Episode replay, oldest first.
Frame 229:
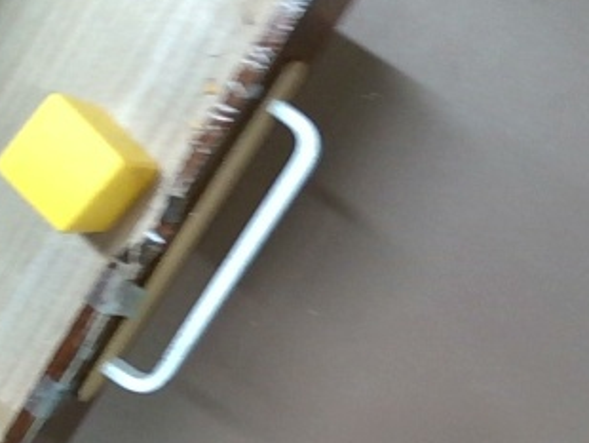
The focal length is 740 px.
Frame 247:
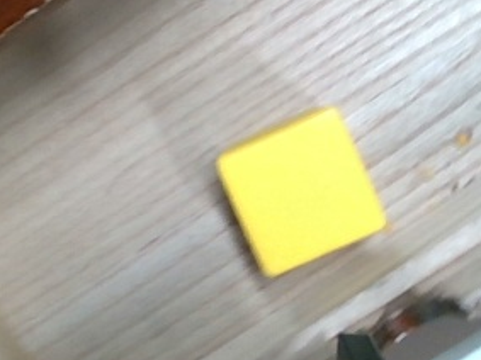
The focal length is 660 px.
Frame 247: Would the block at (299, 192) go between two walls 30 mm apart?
no
